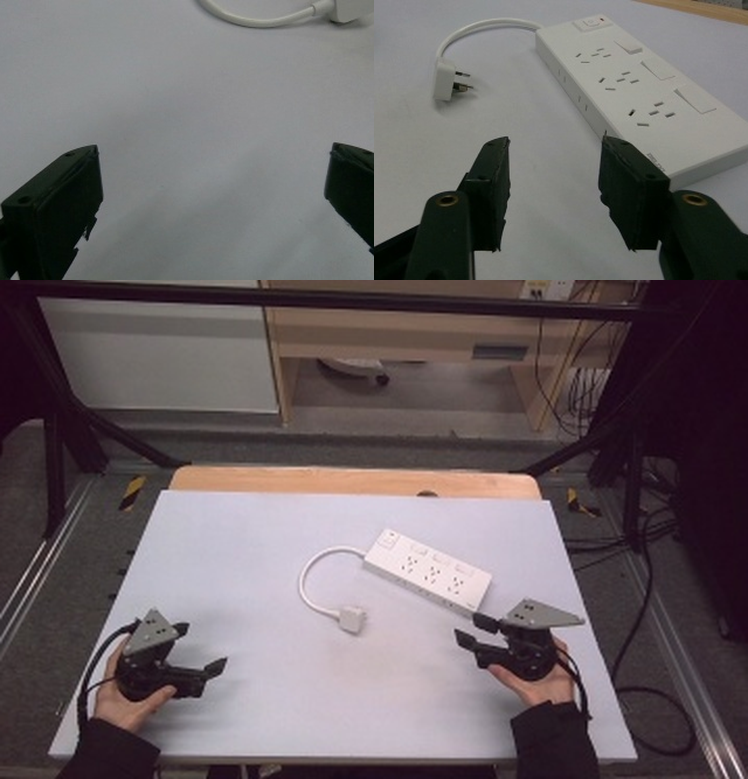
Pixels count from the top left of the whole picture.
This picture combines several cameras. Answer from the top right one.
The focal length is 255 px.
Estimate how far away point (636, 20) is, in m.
0.33
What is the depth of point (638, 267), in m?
0.14
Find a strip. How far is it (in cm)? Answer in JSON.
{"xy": [647, 97], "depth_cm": 19.8}
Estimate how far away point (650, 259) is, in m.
0.14
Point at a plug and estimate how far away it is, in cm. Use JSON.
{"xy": [446, 82], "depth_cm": 23.1}
